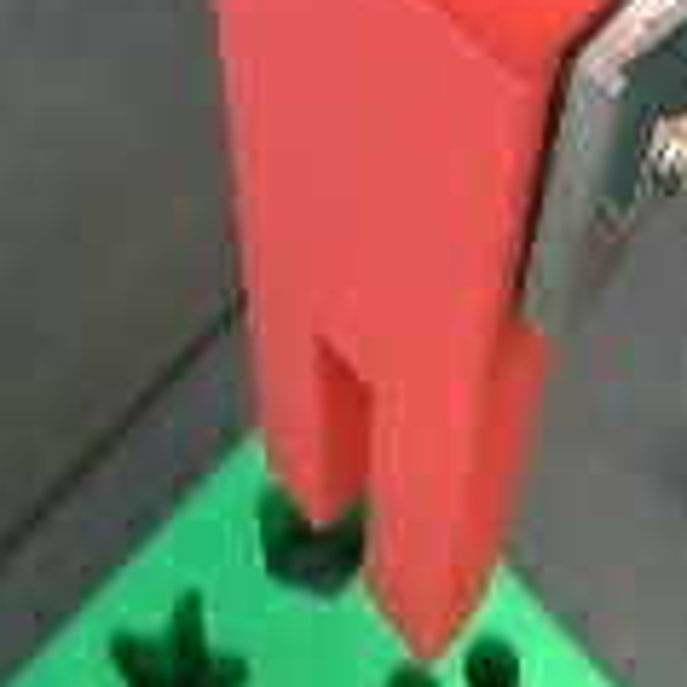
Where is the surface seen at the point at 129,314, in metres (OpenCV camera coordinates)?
(-0.107, -0.011, 0.454)

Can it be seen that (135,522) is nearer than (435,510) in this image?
No

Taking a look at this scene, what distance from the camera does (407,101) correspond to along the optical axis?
0.413 ft

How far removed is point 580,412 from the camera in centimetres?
46.3

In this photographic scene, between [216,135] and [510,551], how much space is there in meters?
0.219

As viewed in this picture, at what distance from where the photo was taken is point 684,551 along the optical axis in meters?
0.428

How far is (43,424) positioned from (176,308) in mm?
79

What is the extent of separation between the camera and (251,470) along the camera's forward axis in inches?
15.35

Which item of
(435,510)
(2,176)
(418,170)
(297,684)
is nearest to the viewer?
(418,170)

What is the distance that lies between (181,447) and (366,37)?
1.128ft

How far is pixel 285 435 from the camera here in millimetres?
230

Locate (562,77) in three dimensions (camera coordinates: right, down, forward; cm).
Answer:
(2.7, -2.5, 11.0)

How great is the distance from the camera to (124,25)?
0.447 meters

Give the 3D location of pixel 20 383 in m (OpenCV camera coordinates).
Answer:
(-0.152, 0.014, 0.425)

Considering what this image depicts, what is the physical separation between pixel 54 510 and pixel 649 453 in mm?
292

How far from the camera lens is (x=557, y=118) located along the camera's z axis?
11.4cm

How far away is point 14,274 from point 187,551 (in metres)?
0.135

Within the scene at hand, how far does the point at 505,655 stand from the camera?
360mm

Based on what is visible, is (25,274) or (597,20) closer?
(597,20)

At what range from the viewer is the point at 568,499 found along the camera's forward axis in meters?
0.440

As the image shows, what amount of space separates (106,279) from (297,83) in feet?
1.055

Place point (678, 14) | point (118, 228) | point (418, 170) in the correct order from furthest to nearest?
point (118, 228), point (418, 170), point (678, 14)

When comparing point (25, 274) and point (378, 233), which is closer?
point (378, 233)
